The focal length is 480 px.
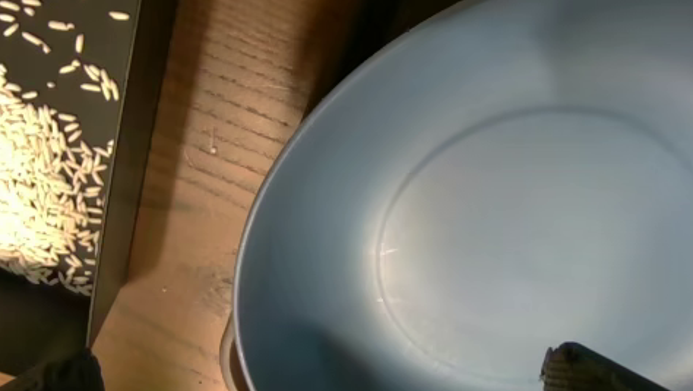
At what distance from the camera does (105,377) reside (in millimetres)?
222

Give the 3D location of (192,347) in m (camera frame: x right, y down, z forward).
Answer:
(-0.070, 0.069, 0.210)

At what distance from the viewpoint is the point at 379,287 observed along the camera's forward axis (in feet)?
0.61

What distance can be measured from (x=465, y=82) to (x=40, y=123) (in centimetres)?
15.1

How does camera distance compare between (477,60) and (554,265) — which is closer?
(477,60)

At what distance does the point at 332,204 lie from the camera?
0.516ft

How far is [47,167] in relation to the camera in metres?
0.17

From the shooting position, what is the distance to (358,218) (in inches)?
6.69

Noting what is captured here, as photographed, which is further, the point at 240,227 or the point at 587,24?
the point at 240,227

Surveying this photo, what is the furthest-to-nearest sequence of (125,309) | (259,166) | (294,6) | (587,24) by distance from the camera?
(125,309) → (259,166) → (294,6) → (587,24)

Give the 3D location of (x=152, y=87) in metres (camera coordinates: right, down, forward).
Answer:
(-0.064, -0.035, 0.153)

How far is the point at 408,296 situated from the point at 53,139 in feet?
0.48

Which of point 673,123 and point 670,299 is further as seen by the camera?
point 670,299

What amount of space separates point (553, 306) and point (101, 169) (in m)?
0.18

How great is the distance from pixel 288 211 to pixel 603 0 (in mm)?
97

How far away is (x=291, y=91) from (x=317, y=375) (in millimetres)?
104

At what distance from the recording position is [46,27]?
0.15 metres

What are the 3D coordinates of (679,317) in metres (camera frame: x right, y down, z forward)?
(0.126, 0.046, 0.185)

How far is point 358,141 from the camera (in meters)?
0.14

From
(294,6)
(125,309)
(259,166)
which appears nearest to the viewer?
(294,6)

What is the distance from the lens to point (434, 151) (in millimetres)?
162

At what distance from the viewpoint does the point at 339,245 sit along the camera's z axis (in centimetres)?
17.1

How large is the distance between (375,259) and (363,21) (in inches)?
3.34
